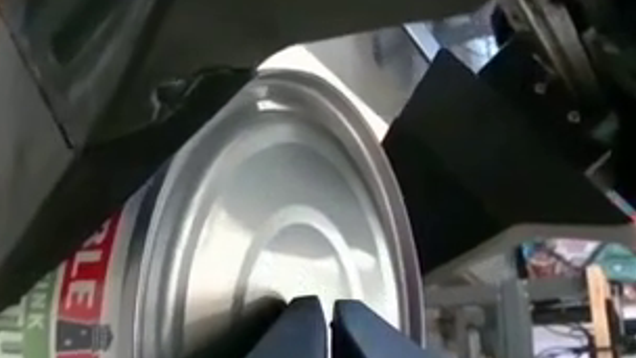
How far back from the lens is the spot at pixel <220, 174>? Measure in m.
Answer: About 0.102 meters.
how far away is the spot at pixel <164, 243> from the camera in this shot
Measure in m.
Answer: About 0.090 meters.
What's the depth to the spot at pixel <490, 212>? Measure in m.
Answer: About 0.160 meters.
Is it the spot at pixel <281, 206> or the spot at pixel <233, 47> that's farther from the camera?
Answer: The spot at pixel <281, 206>.
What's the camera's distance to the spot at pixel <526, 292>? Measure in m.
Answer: About 2.779 meters.
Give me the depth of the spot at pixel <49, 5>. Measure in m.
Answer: About 0.081 meters.
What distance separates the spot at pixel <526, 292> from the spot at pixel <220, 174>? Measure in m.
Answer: About 2.846 meters.
